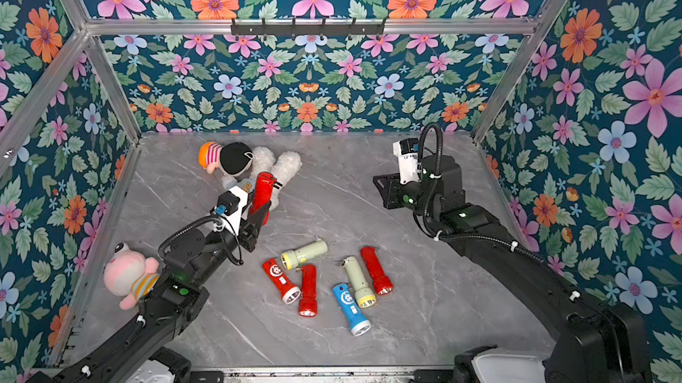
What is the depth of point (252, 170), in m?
1.075
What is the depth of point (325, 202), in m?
1.056
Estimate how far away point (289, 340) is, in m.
0.821
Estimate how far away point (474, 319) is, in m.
0.850
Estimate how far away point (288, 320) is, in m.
0.848
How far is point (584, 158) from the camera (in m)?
0.844
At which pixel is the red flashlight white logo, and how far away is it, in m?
(291, 294), 0.851 m
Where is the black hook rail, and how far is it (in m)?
(371, 27), 0.931 m
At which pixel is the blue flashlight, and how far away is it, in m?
(360, 326), 0.796 m
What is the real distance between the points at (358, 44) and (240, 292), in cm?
73.9
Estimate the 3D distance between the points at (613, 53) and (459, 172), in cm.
47.8
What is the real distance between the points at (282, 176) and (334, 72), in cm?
35.5
